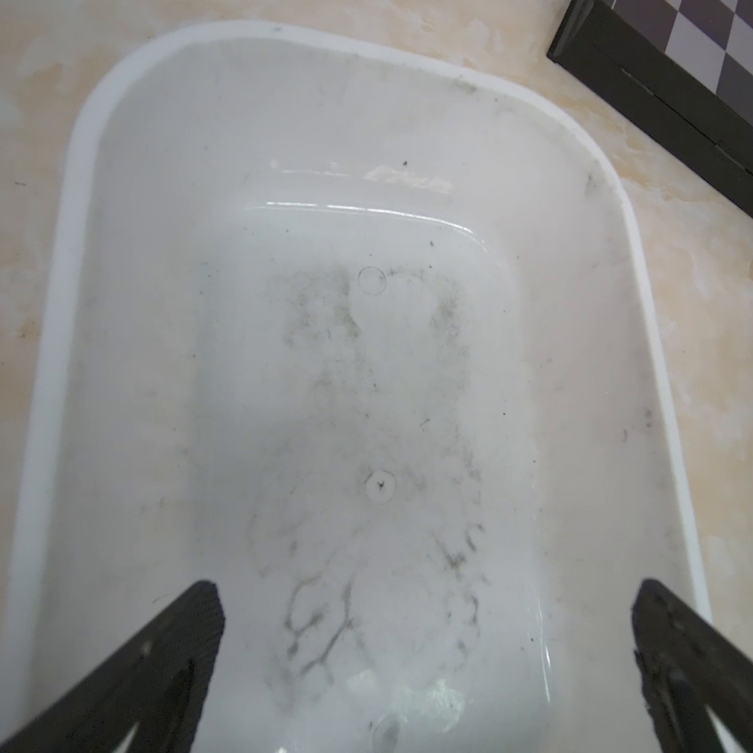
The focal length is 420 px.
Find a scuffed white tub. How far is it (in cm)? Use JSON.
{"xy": [353, 411], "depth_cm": 16.6}
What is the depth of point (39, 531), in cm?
7.9
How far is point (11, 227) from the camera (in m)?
0.143
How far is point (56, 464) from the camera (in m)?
0.083
